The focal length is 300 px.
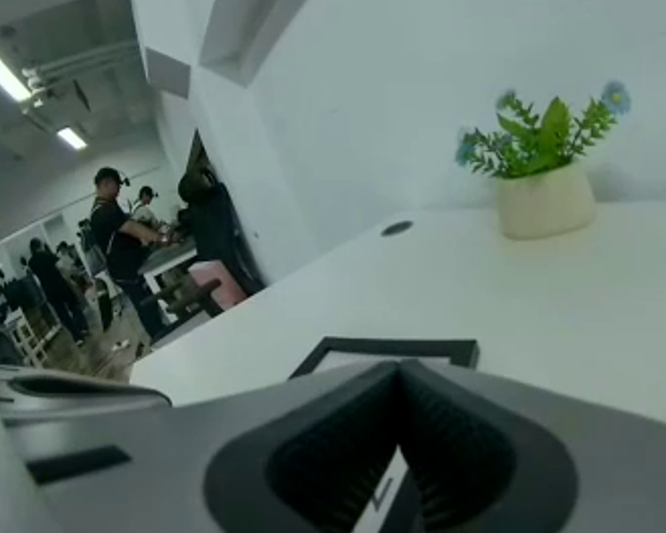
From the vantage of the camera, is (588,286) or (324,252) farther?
(324,252)

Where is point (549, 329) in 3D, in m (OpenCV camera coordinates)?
(0.160, 0.054, 0.196)

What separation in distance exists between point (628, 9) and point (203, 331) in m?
0.74

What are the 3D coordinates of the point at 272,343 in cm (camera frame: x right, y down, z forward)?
(-7.4, 9.3, 37.7)

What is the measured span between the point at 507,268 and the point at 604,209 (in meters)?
0.17

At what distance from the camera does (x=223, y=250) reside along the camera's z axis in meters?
1.49

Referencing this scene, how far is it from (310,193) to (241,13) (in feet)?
2.20

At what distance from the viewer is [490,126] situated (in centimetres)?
40.1

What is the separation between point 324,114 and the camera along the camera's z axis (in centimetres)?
77.4

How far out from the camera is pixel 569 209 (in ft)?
0.92

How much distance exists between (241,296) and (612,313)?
150.3 centimetres

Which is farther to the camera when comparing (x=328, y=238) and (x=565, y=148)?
(x=328, y=238)

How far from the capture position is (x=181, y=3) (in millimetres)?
961

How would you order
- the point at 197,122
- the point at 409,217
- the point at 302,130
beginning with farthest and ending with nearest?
1. the point at 197,122
2. the point at 302,130
3. the point at 409,217

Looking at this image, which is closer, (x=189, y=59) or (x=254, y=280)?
(x=189, y=59)

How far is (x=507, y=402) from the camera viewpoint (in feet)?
0.23

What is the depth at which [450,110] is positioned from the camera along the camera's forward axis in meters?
0.45

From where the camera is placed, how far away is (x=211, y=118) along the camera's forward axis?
3.749ft

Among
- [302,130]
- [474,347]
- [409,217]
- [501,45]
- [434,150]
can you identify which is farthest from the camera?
[302,130]

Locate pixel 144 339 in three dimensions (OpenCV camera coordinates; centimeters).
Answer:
(-210.0, 85.4, 329.1)

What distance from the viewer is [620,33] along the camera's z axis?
0.596 feet

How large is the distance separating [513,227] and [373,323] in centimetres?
20.8

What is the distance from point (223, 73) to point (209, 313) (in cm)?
99.1
